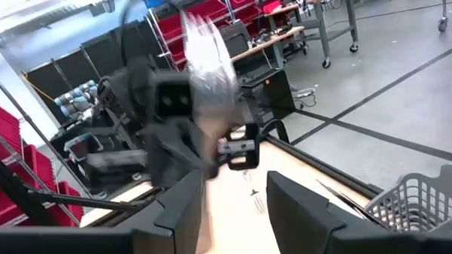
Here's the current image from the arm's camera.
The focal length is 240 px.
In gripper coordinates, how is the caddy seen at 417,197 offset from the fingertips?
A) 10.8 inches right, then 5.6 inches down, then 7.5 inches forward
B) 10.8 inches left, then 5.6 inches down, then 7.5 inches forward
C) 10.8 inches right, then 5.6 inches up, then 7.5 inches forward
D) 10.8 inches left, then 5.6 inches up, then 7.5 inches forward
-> A
